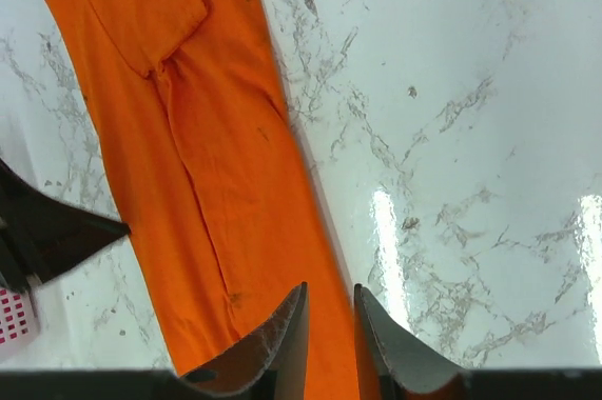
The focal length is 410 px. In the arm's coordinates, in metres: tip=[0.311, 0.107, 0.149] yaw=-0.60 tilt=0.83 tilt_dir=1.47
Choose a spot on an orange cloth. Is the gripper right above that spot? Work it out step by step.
Orange cloth: at (174, 61)
Spot straight below the gripper: (429, 240)
Gap right in the image ≈ -0.201 m
Gap up in the image ≈ 0.133 m
Image right, in the arm's axes = (cos(yaw), sin(yaw)) = (cos(-0.60), sin(-0.60)) = (0.825, -0.565)
Image up, in the arm's axes = (-sin(yaw), cos(yaw)) = (0.565, 0.825)
Move = gap right × image right + gap up × image up = -0.201 × (0.825, -0.565) + 0.133 × (0.565, 0.825) = (-0.091, 0.223) m
Target = tip + move = (0.311, 0.107) + (-0.091, 0.223) = (0.220, 0.330) m
Distance to move = √((-0.091)² + 0.223²) = 0.241 m
Lined up (within 0.02 m)? 0.241 ≥ 0.02, so no
